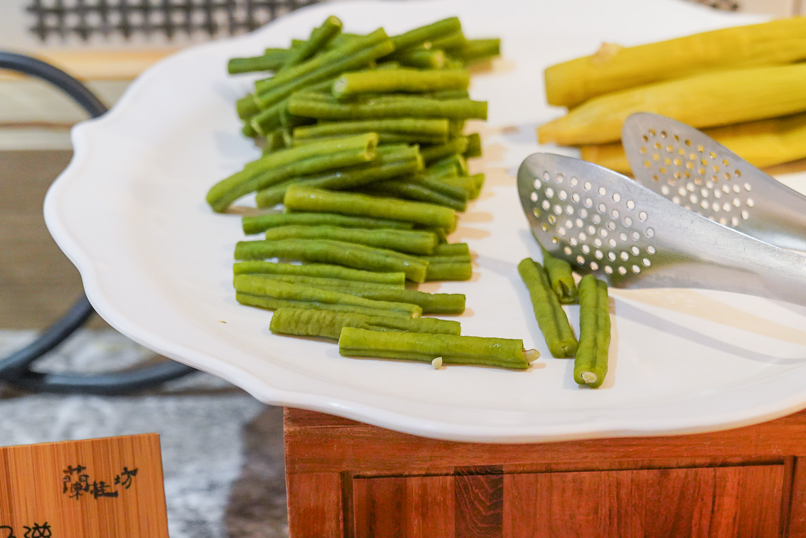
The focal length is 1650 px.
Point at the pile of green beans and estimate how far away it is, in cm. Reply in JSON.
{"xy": [362, 193], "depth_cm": 66.7}
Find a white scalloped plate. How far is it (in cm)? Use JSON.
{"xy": [653, 329], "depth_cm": 59.5}
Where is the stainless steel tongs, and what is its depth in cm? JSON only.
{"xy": [771, 240], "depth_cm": 62.6}
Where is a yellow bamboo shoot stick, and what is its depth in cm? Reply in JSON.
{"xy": [715, 53], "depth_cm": 73.3}
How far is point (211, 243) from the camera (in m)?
0.65
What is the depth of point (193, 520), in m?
0.74
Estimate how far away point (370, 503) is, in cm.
59.5
